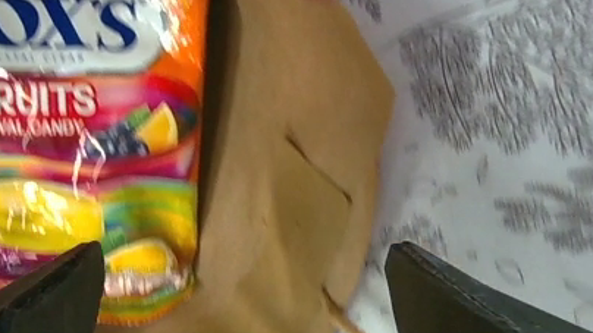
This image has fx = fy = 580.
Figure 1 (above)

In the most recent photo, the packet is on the left.
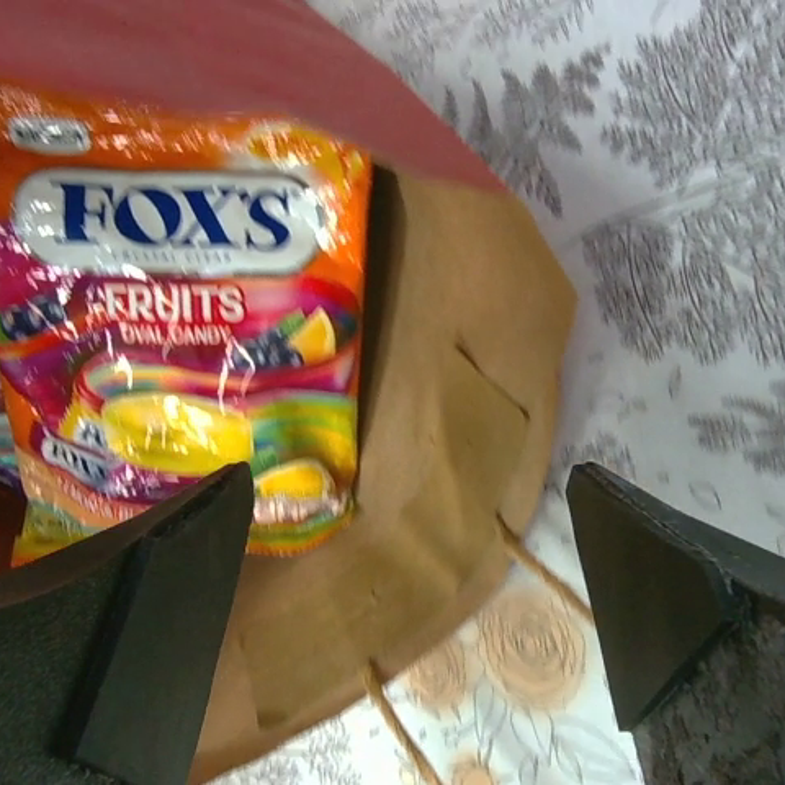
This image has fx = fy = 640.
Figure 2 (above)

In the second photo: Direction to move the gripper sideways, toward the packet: left.
